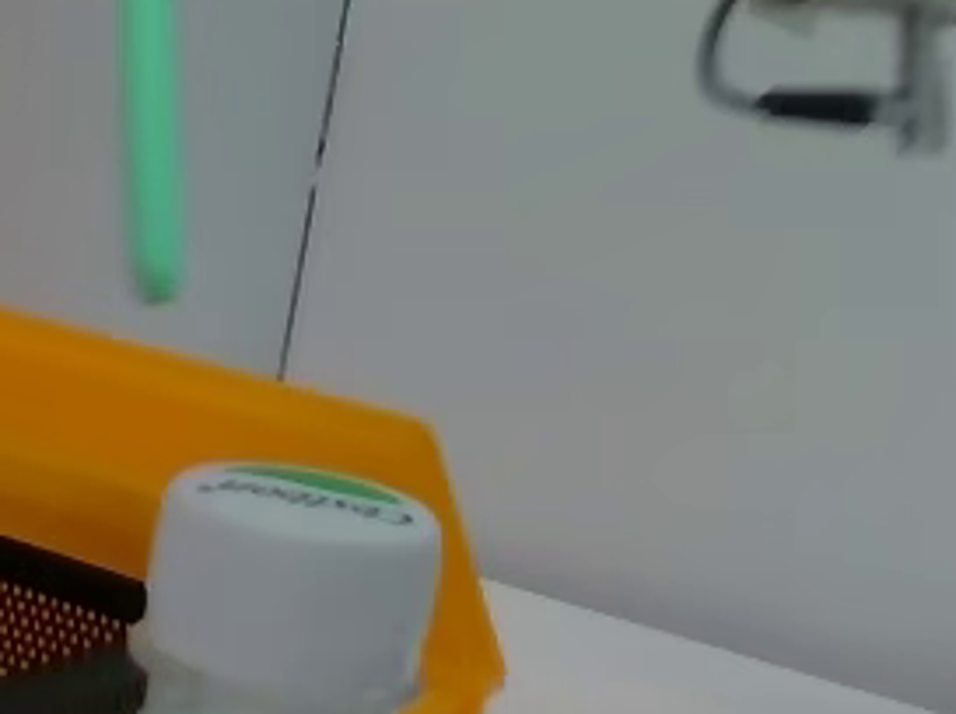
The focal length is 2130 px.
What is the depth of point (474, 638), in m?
0.58
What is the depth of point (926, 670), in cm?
85.5
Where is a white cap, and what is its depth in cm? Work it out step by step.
Location: (288, 575)
Endpoints: (152, 553), (430, 610)
Size in the image = sqrt((430 - 152)^2 + (610 - 553)^2) = 284 px
Actual size ≈ 3.1 cm
Depth = focal length * actual size / size in the image = 2130 * 3.1 / 284 = 23.2 cm
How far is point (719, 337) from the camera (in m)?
0.89
